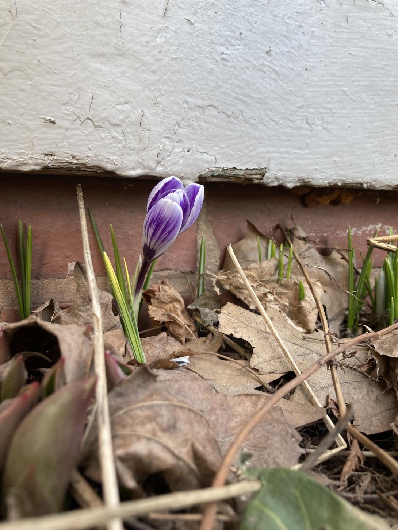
what length is the crocus flower at pixel <167, 217>
[cm] Return JSON.
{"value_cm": 6.4}

Need depth of the clump of green shoots at pixel <123, 289> from the camera. [cm] Return JSON.
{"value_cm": 28.8}

Edge to edge, how wide is the crocus flower at pixel <167, 217>? [cm] Return JSON.
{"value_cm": 2.4}

How far should the jaws open to grab the bare stick at pixel <324, 326>? [cm] Return JSON.
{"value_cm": 0.3}

